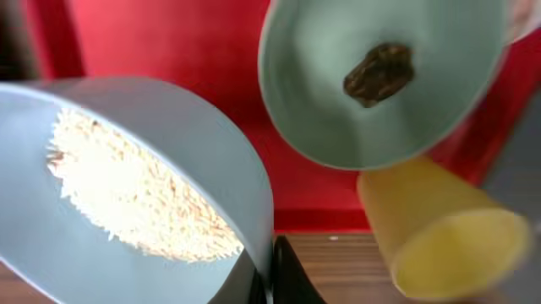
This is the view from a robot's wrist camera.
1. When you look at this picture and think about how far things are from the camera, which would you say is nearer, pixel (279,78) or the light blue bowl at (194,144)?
the light blue bowl at (194,144)
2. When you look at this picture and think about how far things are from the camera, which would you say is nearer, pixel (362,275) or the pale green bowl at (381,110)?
the pale green bowl at (381,110)
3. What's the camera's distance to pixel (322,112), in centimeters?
around 18.0 cm
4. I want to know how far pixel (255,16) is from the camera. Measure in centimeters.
around 15.4 cm
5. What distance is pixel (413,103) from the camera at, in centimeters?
around 16.4 cm
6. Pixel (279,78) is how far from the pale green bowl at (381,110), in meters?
around 0.071 m
